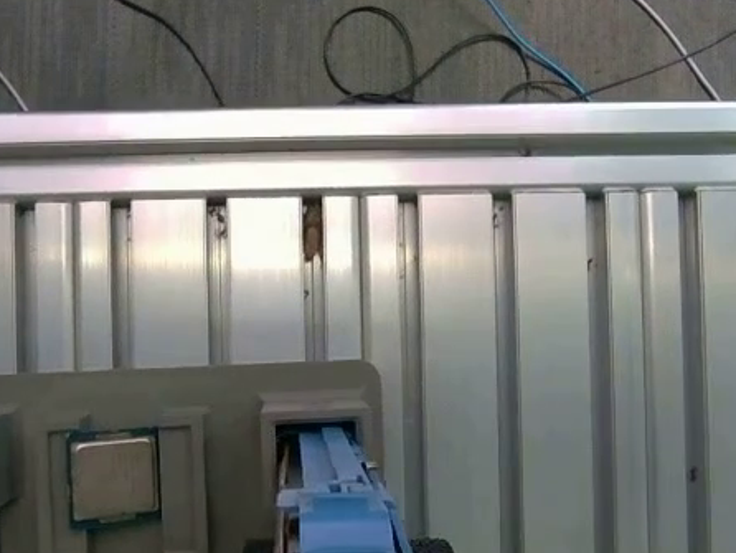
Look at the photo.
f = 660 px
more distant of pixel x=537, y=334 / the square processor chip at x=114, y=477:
Pixel x=537, y=334
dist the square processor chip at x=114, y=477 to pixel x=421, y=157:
18.0 cm
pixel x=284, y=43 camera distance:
114.9 cm
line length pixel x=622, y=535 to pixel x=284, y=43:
104.0 cm
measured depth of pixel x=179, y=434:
24.5 cm
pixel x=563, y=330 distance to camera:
28.4 cm
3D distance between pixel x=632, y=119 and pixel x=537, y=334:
9.9 cm
